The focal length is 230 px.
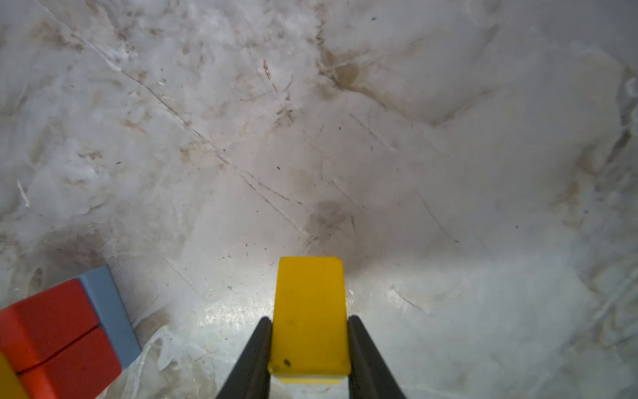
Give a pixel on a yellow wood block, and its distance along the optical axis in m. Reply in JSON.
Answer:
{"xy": [308, 313], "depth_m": 0.089}

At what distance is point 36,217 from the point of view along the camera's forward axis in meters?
0.145

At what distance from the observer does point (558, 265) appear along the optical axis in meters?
0.125

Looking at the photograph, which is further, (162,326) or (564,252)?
(162,326)

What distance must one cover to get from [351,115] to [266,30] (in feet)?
0.202

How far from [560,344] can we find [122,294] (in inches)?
10.16

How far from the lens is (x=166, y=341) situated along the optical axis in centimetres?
14.9

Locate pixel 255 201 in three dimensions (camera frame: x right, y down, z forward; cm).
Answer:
(-3.7, 0.1, 13.3)

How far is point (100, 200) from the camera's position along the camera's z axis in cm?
14.0

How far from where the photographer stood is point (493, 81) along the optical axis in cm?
11.6

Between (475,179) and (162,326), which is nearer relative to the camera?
(475,179)

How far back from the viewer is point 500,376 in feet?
0.443

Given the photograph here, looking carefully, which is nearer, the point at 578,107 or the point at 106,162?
the point at 578,107

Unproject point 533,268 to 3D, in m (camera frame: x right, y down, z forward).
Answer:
(0.112, 0.034, 0.126)

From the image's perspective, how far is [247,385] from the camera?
2.41 inches

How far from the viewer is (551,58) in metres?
0.113

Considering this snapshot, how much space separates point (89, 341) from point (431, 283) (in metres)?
0.192

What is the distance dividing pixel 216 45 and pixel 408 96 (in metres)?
0.106
